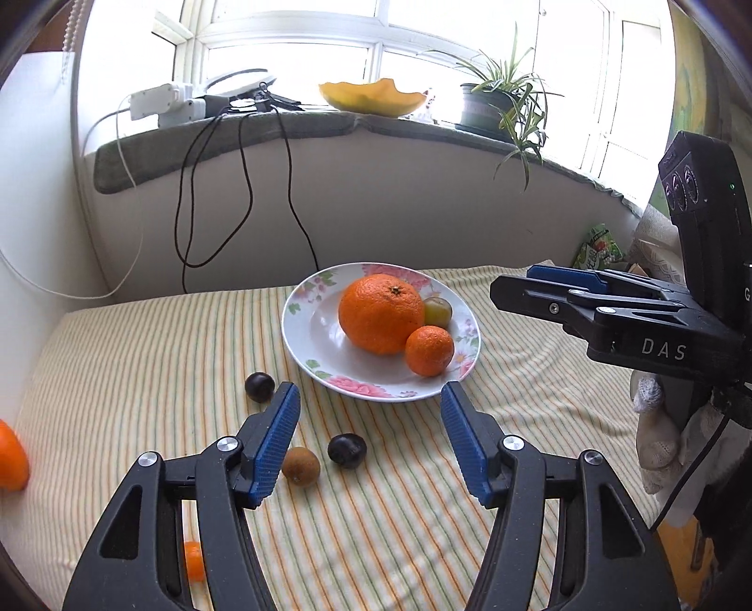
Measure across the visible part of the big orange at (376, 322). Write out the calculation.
True size ≈ 6.5 cm
Edges: (365, 349), (396, 278)
Apparent size = √((396 - 365)² + (349 - 278)²) = 77 px
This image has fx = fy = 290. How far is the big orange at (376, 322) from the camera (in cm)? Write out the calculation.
Distance = focal length × true size / apparent size = 290 × 6.5 / 77 = 24.5 cm
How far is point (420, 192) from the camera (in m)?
0.46
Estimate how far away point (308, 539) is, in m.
0.13
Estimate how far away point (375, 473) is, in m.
0.18
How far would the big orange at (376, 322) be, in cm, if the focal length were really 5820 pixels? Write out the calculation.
Distance = focal length × true size / apparent size = 5820 × 6.5 / 77 = 491.3 cm
